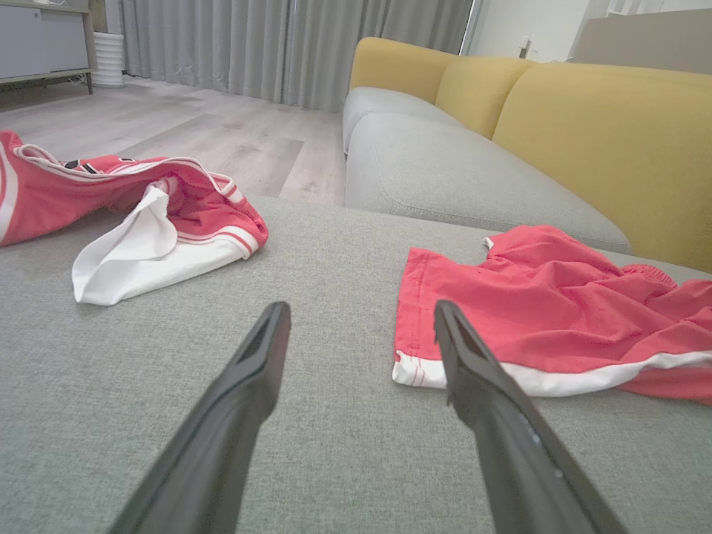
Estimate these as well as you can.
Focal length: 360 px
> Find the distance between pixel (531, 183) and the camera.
Maybe 85 cm.
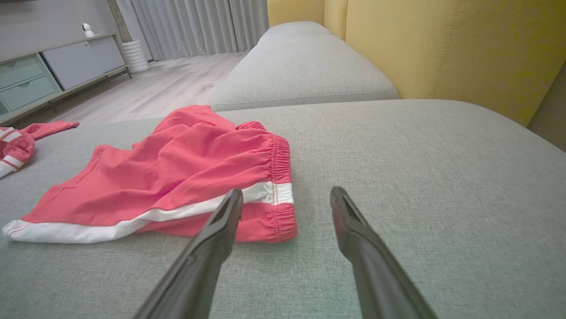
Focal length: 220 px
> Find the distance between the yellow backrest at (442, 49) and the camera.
Maybe 46 cm.
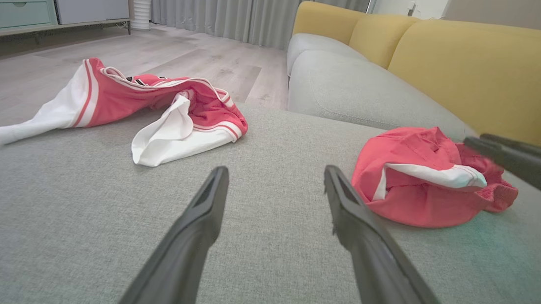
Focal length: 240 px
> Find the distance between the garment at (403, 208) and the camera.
Maybe 24 cm.
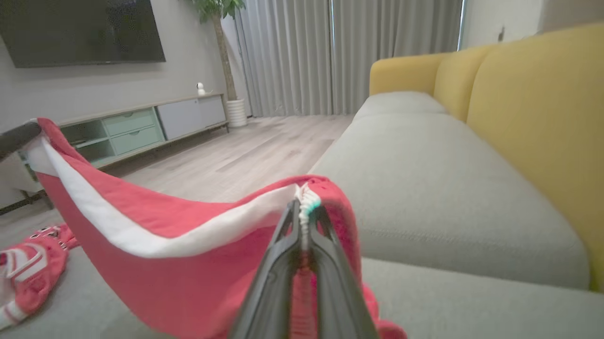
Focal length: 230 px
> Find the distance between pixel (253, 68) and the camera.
Maybe 370 cm.
